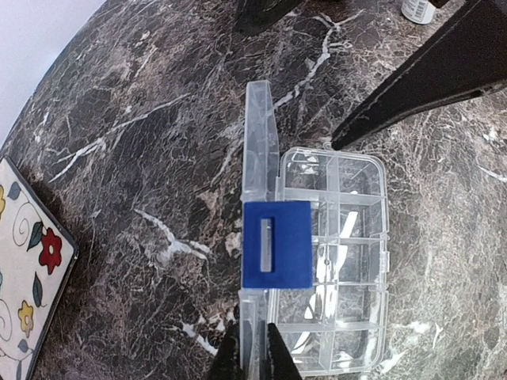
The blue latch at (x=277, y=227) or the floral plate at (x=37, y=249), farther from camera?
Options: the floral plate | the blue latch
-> the floral plate
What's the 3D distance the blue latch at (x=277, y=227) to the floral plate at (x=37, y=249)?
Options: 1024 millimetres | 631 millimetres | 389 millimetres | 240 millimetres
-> 240 millimetres
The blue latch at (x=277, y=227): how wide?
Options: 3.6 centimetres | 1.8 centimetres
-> 1.8 centimetres
